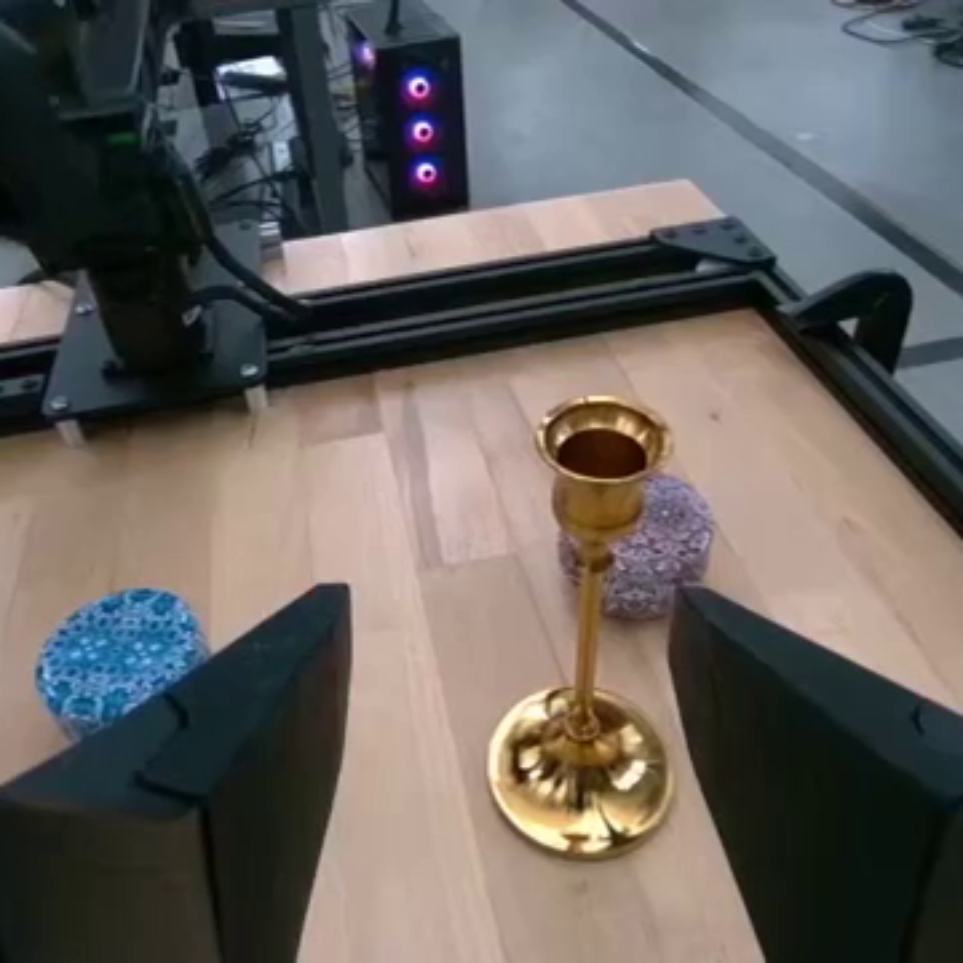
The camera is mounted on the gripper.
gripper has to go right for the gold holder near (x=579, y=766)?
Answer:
Yes.
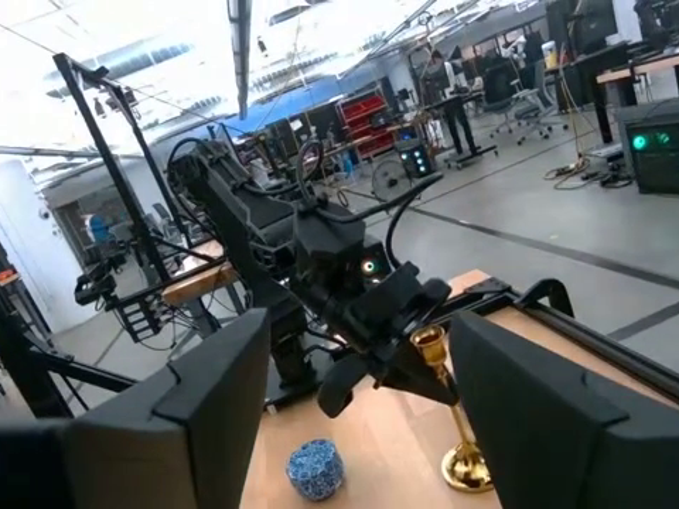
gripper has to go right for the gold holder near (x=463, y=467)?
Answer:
Yes.
